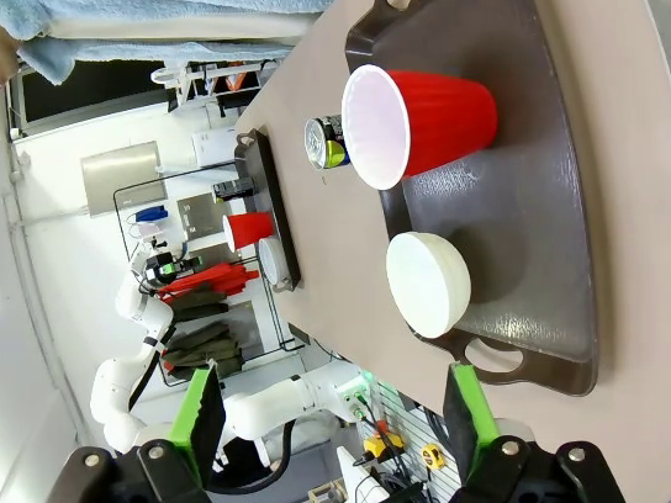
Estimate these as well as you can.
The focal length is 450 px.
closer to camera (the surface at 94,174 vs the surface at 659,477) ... the surface at 659,477
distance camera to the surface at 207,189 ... 14.1 feet
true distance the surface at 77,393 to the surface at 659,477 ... 15.7 feet
